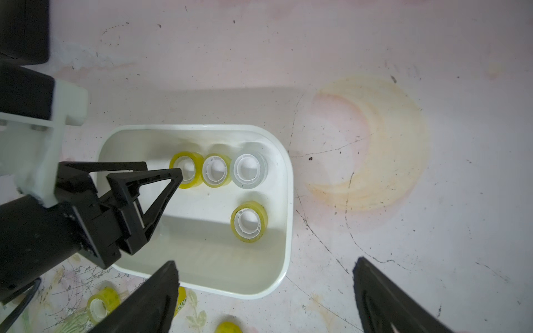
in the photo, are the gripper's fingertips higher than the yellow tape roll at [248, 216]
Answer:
no
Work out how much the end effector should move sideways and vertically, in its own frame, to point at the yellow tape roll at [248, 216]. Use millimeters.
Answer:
22 millimeters to the left, 85 millimeters down
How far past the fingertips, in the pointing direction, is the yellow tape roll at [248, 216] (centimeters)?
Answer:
about 13.3 centimeters
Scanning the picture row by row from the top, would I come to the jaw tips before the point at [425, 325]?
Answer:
yes
